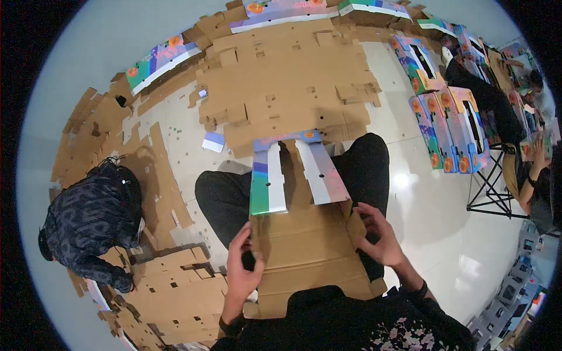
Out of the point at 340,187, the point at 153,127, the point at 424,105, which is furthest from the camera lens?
the point at 153,127

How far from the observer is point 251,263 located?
35.1 centimetres

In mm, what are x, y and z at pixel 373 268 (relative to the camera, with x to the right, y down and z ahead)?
(224, 226, 416)

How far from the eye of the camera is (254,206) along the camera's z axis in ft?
1.389

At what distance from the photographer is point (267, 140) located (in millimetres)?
667

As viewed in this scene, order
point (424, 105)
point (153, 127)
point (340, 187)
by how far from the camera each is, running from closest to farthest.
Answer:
point (340, 187), point (424, 105), point (153, 127)

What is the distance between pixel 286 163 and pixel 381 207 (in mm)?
377

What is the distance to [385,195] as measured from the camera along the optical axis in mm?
516

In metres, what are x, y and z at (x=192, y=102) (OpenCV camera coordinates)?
(-0.512, -0.433, 0.760)

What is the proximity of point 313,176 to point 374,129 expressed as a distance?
0.487 m

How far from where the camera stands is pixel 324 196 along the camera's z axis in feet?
1.377

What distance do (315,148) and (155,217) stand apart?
909 millimetres

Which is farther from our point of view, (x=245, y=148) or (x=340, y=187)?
(x=245, y=148)

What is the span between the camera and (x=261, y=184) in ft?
1.573

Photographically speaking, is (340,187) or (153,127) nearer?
(340,187)

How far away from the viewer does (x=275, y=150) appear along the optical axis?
1.975 ft

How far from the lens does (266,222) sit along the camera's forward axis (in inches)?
19.32

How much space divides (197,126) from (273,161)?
50.2 cm

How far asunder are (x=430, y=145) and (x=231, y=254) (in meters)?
1.010

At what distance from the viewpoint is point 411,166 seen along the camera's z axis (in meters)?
0.764

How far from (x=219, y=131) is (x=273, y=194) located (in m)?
0.500

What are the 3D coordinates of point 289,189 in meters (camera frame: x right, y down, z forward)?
(-0.005, 0.012, 0.598)

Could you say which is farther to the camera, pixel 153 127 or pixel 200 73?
pixel 153 127
